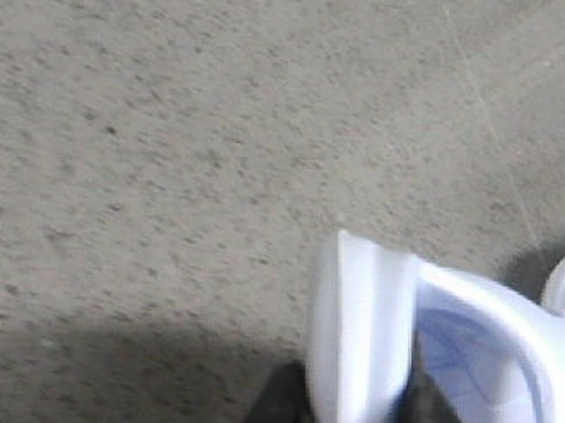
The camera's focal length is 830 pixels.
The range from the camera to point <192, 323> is 27.8cm.
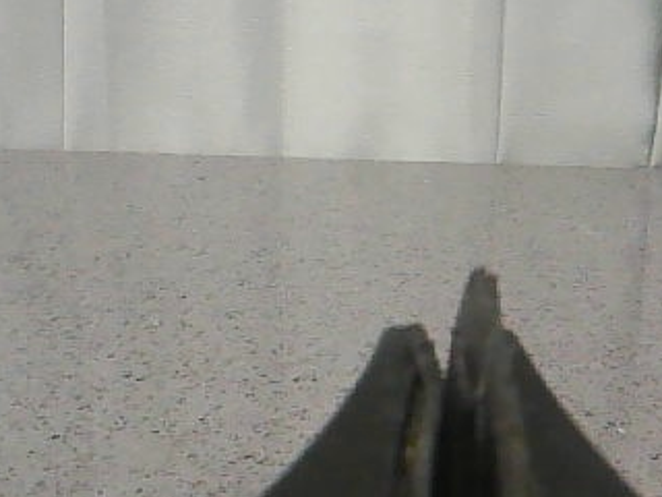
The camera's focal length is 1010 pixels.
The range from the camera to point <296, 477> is 8.7cm.
